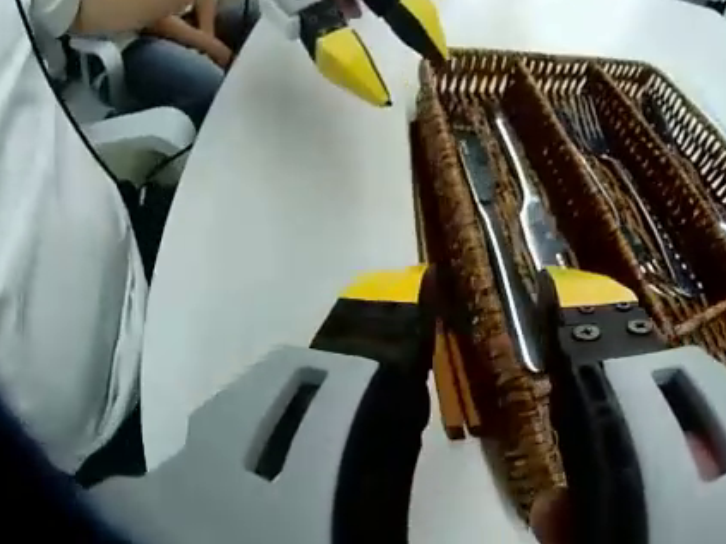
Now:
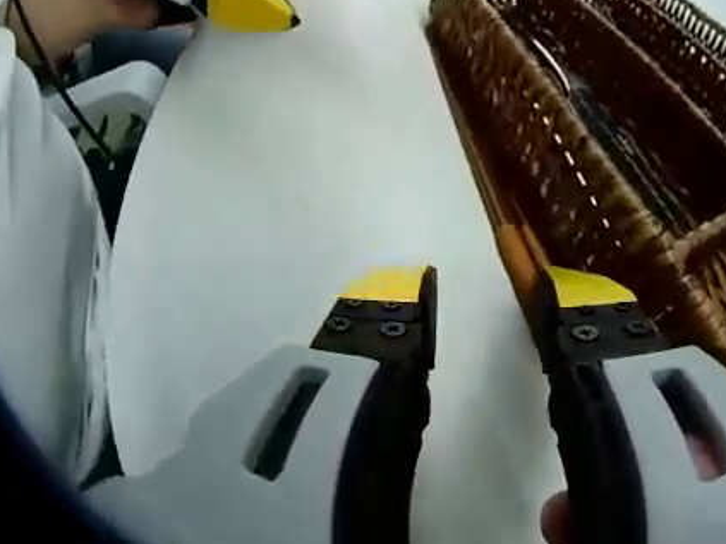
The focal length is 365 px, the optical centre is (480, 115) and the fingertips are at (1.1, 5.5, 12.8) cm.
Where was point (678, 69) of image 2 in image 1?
[651, 172]
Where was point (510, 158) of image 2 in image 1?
[452, 274]
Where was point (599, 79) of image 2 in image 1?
[557, 194]
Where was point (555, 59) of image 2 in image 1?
[522, 166]
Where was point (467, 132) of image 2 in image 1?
[423, 240]
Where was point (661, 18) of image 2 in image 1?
[639, 119]
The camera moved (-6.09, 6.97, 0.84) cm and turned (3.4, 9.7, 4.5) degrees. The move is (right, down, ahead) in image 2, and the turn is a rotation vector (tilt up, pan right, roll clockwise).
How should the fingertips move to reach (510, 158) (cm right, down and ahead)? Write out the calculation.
In image 1: (452, 274)
Lens distortion: small
Without the rotation = (452, 274) rotated by (-3.4, -9.7, -4.5) degrees = (401, 309)
Shift in y = 309 − 158 = 151 px
Pixels from centre = 309 − 115 = 194 px
Depth = (focal length × move down − pixels from centre × move ahead) / shift = (365 × 6.97 − 194 × 0.84) / 151 = (2544.05 − 162.96) / 151 = 2381.09 / 151 = 15.8 cm
Right of the camera = (x − centre x) × depth / focal length = (510 − 480) × 15.8 / 365 = 1.3 cm
Down from the camera = (y − centre y) × depth / focal length = (158 − 115) × 15.8 / 365 = 1.9 cm
Offset = (right, down, depth) − fingertips = (1.3, 1.9, 15.8) − (1.1, 5.5, 12.8) = (0.2, -3.6, 3.0) cm
Is that point where the fingertips would close? no
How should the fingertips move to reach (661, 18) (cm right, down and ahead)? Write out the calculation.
In image 1: (639, 119)
Lens distortion: too large to triangulate
Estimated depth ≈ 26.1 cm
Right of the camera ≈ 14.6 cm
Down from the camera ≈ -7.9 cm
Offset = (right, down, depth) − fingertips = (14.6, -7.9, 26.1) − (1.1, 5.5, 12.8) = (13.5, -13.4, 13.3) cm
Is that point where the fingertips would close? no
